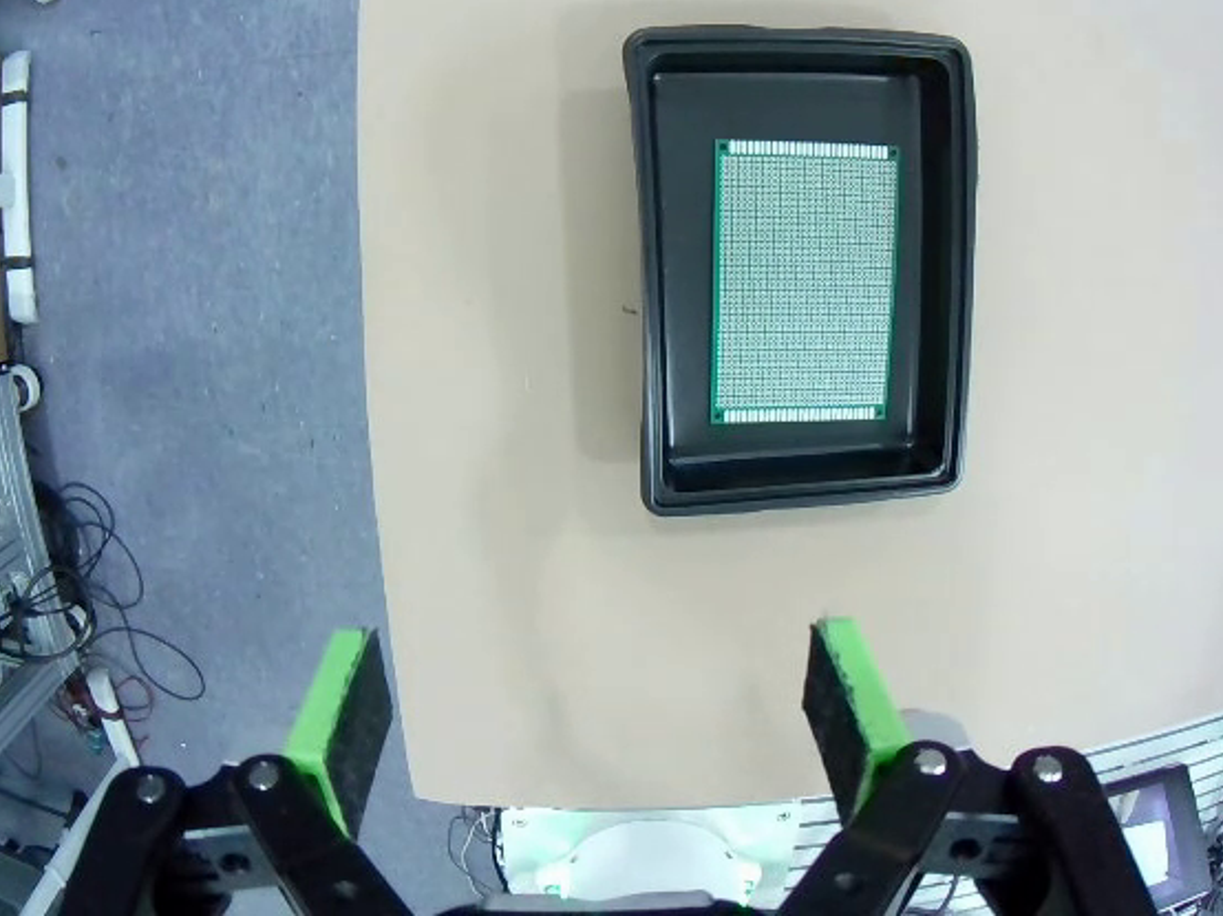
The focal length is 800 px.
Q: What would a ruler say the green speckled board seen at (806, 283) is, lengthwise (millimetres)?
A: I make the green speckled board seen at (806, 283) about 119 mm.
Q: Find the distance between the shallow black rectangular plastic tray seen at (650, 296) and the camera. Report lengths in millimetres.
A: 292 mm, roughly.
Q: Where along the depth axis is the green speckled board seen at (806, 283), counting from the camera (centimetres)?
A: The camera is 32.4 cm from the green speckled board seen at (806, 283).
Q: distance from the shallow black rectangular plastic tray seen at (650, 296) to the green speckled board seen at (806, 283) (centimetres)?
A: roughly 7.7 cm
